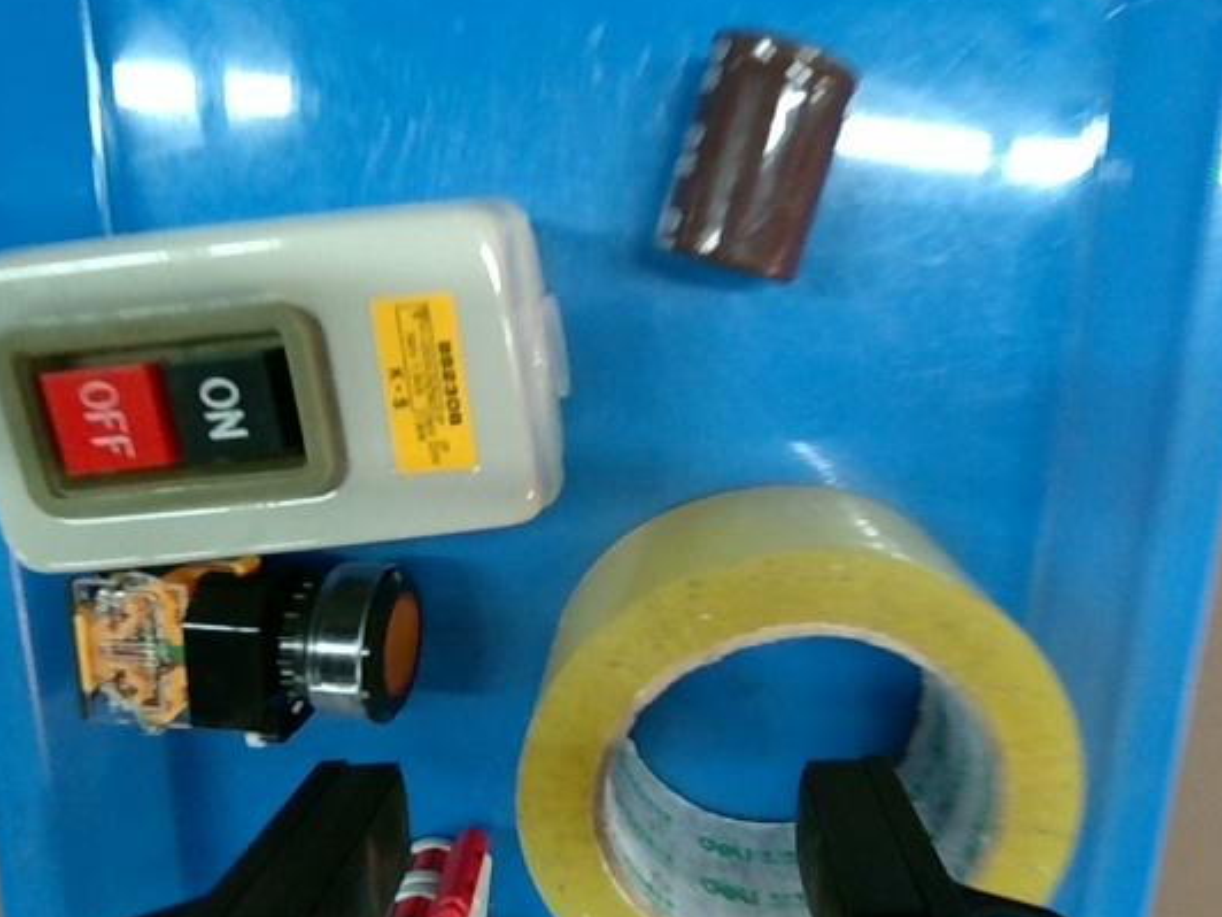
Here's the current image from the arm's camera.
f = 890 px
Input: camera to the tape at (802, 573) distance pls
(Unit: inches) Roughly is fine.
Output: 6
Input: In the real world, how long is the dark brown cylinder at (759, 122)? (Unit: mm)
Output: 42
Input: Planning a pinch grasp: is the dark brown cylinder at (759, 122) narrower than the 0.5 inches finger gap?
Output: No.
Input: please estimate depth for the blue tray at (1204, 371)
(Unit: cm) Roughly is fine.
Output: 18
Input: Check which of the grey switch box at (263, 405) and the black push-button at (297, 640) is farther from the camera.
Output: black push-button
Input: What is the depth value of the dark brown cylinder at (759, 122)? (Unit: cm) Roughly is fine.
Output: 17
